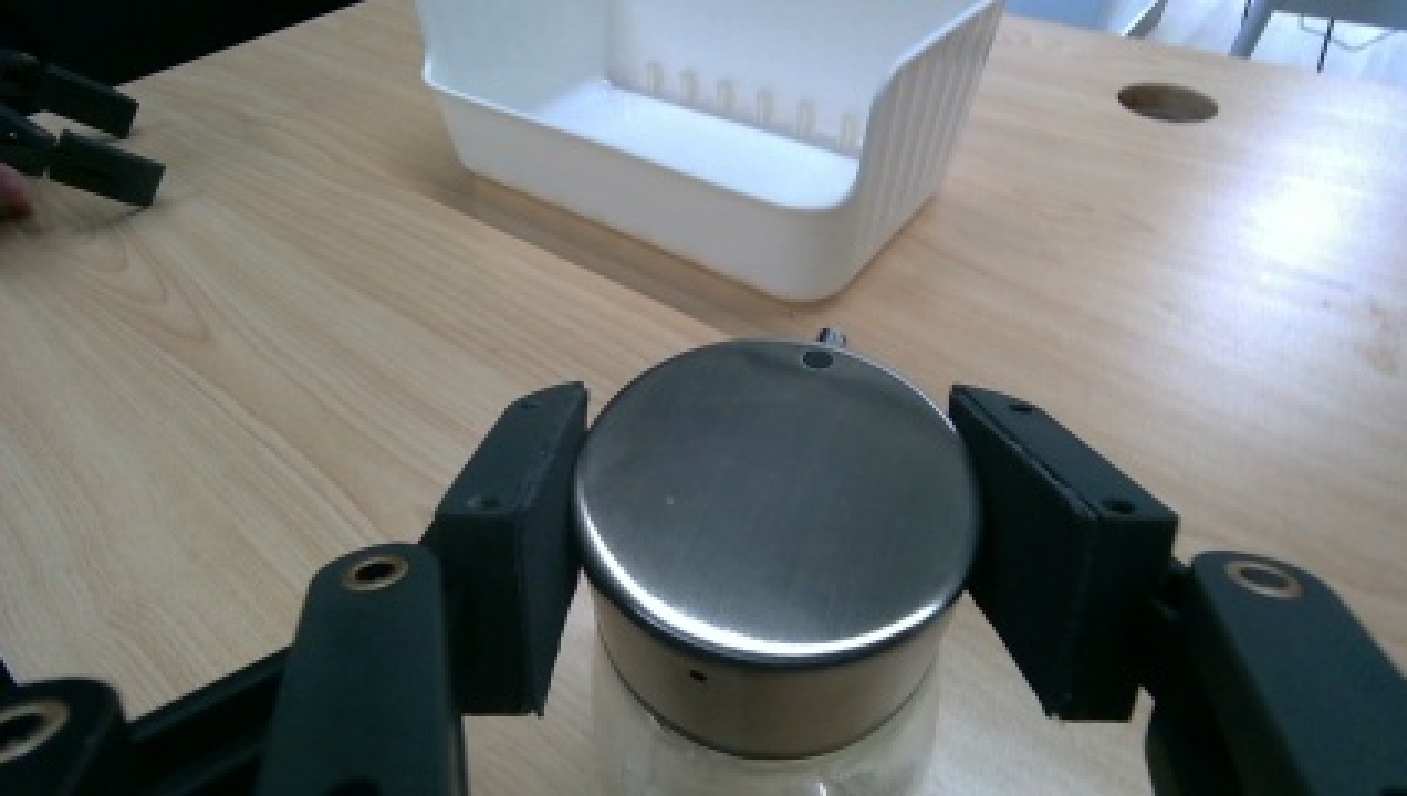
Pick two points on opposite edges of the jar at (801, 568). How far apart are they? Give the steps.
Physical span ≈ 3.7 cm
Edge pixels: (585, 568), (967, 568)
Span in pixels = 967 - 585 = 382 px
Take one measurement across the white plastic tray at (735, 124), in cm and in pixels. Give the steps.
Physical span ≈ 21.9 cm
Edge pixels: (459, 150), (950, 150)
Span in pixels = 950 - 459 = 491 px
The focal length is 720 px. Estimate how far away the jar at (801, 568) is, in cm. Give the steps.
Distance from the camera = focal length · physical span / span in pixels = 720 · 3.7 / 382 = 7.0 cm
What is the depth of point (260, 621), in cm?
19.8
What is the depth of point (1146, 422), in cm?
23.5
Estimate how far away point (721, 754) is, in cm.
7.8
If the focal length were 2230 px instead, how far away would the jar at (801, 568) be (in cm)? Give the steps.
Distance from the camera = focal length · physical span / span in pixels = 2230 · 3.7 / 382 = 21.6 cm
